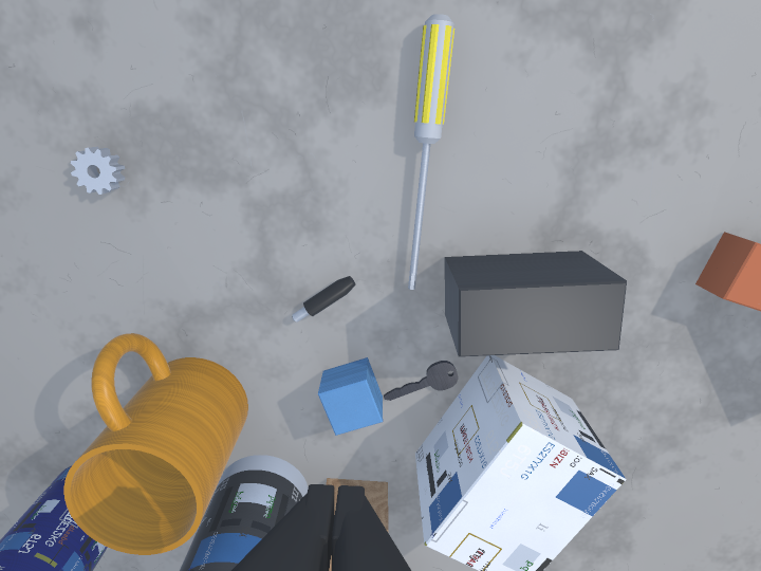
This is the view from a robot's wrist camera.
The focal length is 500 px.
- Do you know how far the fingertips are from the key? I need it in mm. Answer in a sentence.
- The key lies roughly 170 mm from the fingertips.
- How big a vertical shift, in the end effector's frame, aims the gripper at the plug? I need it in mm. Answer in a sentence.
- The up/down offset of the plug from the tool axis, in the gripper frame, is 13 mm up.
- So is the block seen at (x=533, y=304) left of the fingers, or right of them? Answer in a sentence.
- Measured against the claw, the block seen at (x=533, y=304) lies right.
- What's the horizontal offset of the gear from the tool tip in this view? I need it in mm. Answer in a sentence.
- With respect to the gripper tips, the lateral displacement of the gear is 145 mm to the left.
- distance left right from fingers to the mug? I need it in mm. Answer in a sentence.
- The off-center distance of the mug from the gripper centerline is 95 mm to the left.
